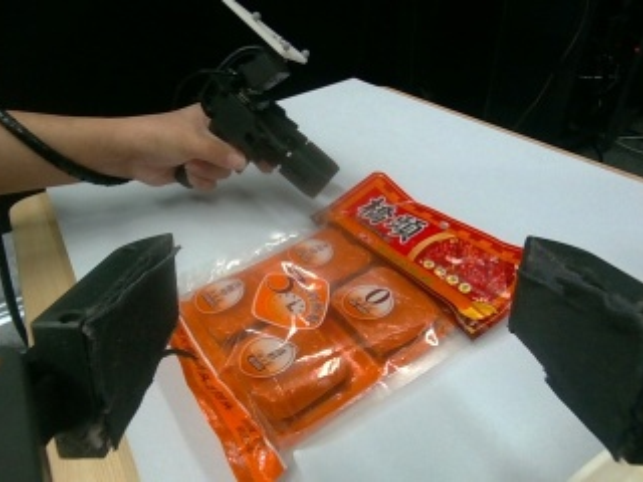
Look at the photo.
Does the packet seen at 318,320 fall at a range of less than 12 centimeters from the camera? nope
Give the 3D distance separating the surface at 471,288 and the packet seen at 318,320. Roughly 11.4 centimeters in a straight line.
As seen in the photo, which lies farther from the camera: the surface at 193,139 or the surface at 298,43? I'd go with the surface at 298,43.
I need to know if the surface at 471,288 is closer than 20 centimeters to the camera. nope
